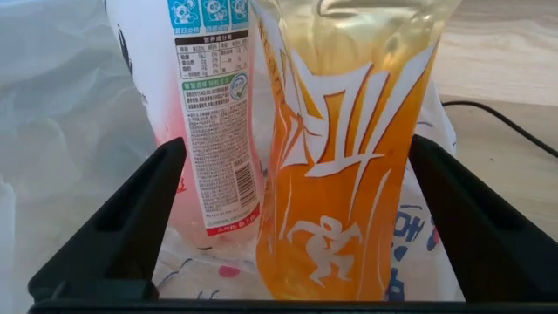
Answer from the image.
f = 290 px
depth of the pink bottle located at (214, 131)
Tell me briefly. I'd say 13.5 centimeters.
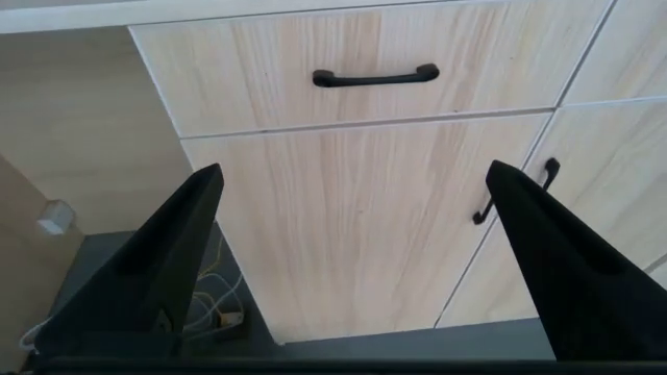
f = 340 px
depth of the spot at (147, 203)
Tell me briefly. I'd say 113.1 centimeters.
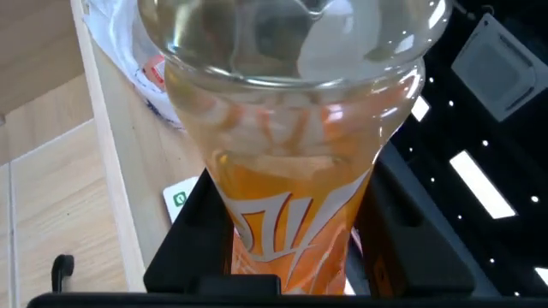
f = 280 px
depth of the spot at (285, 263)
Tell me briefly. I'd say 9.4 centimeters.
